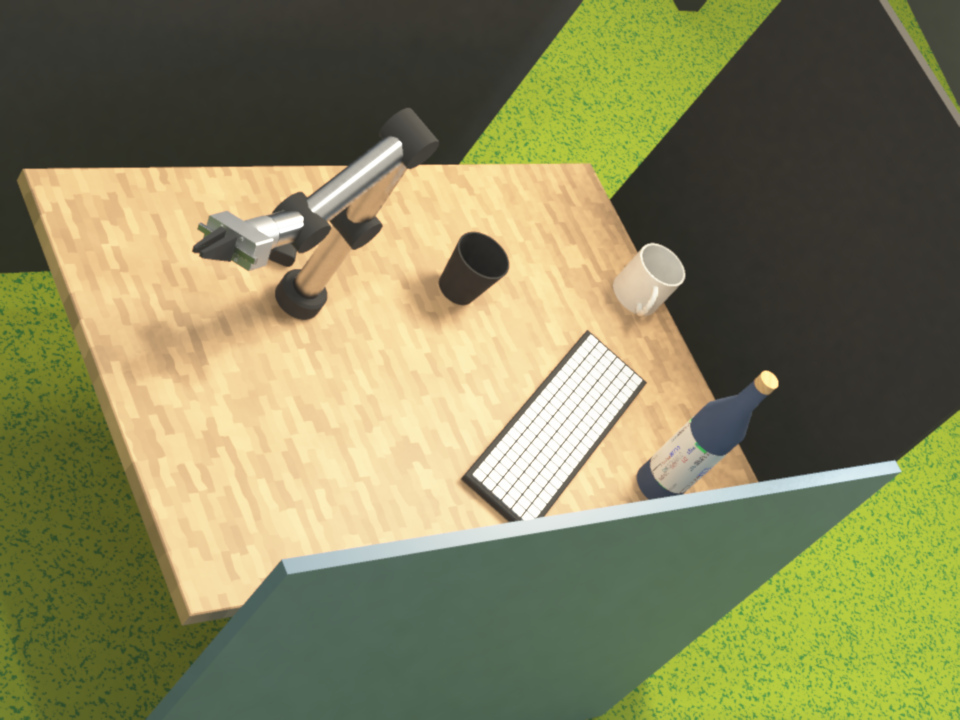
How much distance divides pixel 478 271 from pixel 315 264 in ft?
1.186

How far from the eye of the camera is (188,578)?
2422 mm

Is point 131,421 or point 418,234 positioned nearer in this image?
point 131,421

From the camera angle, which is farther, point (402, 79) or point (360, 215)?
point (402, 79)

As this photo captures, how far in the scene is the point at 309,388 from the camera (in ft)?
8.893

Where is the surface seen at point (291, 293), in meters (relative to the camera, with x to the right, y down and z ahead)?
(-0.275, -0.097, 2.751)

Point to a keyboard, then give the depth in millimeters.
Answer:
(555, 431), 2890 millimeters

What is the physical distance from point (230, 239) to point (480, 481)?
1.984 ft

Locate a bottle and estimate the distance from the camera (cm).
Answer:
[702,442], 282.0 cm

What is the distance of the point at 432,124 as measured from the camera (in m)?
3.495

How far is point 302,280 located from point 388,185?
0.814ft

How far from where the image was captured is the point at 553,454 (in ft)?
9.381

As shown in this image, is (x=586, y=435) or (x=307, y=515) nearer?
(x=307, y=515)

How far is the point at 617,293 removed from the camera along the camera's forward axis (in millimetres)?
3166

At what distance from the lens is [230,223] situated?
7.791 ft

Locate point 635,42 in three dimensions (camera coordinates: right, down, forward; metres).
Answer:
(0.391, -0.799, 4.750)

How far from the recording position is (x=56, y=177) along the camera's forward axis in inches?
106.35

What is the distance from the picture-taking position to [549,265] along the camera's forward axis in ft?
10.265

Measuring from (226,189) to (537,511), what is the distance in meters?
0.676
